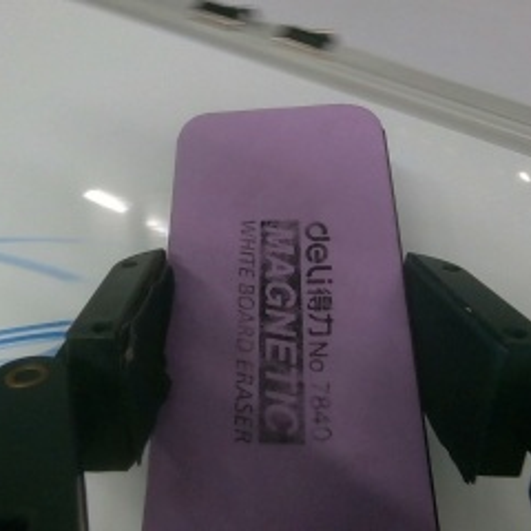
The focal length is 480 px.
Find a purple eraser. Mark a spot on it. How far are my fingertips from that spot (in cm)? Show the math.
Where the fingertips would meet: at (274, 293), depth ≈ 11.2 cm
Purple eraser: at (290, 436), depth ≈ 7.9 cm
Ahead = object depth − fingertip depth = 7.9 − 11.2 = -3.3 cm
Right of the fingertips ≈ 0.0 cm
Down from the fingertips ≈ 2.2 cm
Distance = √(ahead² + right² + down²) = √((-3.3)² + 0.0² + 2.2²) = 4.0 cm
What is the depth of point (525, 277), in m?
0.129
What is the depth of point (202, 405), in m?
0.083
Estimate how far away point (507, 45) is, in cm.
17.6
